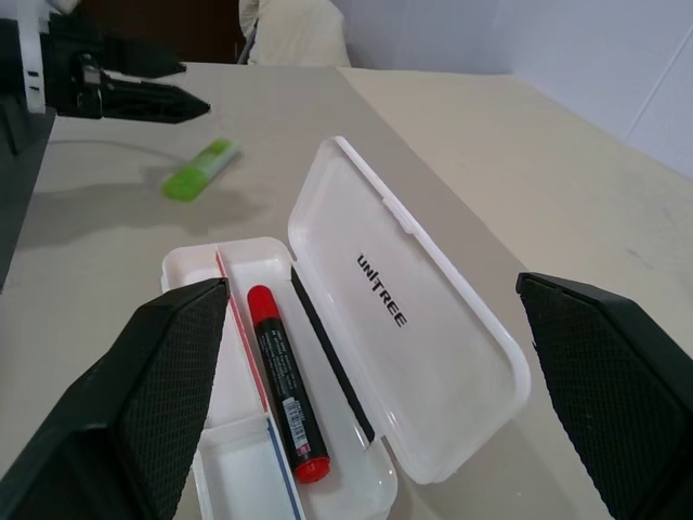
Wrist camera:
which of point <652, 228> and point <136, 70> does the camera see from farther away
point <652, 228>
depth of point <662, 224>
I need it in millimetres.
479 millimeters
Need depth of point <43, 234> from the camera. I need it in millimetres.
305 millimeters
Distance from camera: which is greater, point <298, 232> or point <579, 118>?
point <579, 118>
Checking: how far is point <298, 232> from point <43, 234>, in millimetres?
183 millimeters
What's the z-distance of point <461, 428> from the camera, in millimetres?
178 millimeters
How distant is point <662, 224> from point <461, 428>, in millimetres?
449 millimeters
